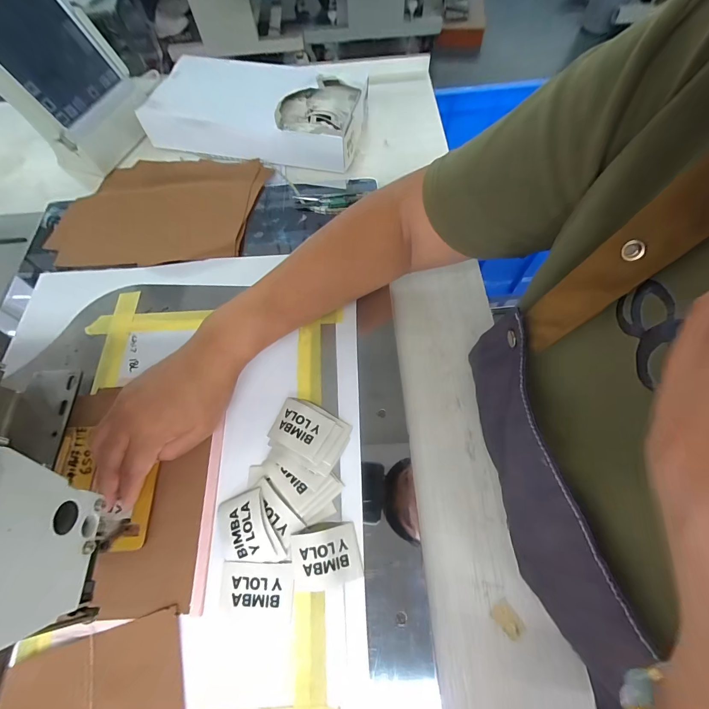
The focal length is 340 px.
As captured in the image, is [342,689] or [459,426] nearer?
[342,689]

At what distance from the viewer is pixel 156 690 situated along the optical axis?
24.7cm

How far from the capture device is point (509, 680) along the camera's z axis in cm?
25.4

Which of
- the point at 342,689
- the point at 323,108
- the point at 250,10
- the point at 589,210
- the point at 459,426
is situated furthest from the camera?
the point at 250,10

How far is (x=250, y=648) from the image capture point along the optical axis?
251 millimetres

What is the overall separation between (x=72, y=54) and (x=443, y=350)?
646mm

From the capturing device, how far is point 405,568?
1.782 ft

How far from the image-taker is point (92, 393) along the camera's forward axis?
342mm

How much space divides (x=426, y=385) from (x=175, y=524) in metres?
0.26

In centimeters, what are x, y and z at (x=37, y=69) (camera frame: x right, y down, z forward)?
(-41.1, -36.9, 43.7)

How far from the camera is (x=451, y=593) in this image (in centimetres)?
28.0

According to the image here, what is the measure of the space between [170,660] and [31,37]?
0.71 metres

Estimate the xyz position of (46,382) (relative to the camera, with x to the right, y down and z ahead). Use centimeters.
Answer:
(-30.1, 2.7, 33.0)

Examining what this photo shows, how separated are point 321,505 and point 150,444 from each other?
0.482ft

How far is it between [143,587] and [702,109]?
0.45 meters

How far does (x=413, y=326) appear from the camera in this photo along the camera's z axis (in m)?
0.39

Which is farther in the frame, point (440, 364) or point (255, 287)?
point (440, 364)

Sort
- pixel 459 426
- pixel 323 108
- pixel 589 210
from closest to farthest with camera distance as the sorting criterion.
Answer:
pixel 589 210, pixel 459 426, pixel 323 108

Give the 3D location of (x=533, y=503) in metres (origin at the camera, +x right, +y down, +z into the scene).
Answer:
(0.107, 0.089, 0.201)

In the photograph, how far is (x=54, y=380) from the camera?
0.33 meters

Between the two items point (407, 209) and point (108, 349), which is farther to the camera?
point (108, 349)

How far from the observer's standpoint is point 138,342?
1.210 feet

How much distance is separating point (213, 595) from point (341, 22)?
2.88m
